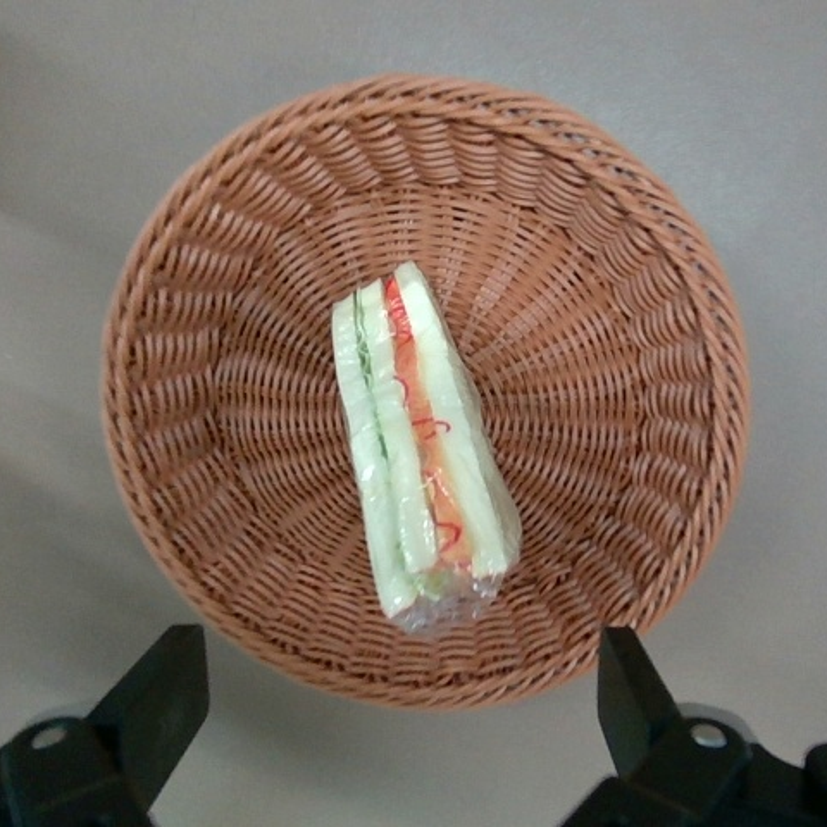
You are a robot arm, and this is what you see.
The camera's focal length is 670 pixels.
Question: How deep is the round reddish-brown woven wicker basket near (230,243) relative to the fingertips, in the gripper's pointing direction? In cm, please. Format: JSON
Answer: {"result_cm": 16.8}

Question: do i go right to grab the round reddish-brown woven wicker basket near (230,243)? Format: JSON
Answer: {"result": false}

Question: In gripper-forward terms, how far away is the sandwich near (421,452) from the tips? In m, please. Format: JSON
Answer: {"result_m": 0.100}

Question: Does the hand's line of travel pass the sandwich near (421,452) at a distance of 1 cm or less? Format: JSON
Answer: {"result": false}

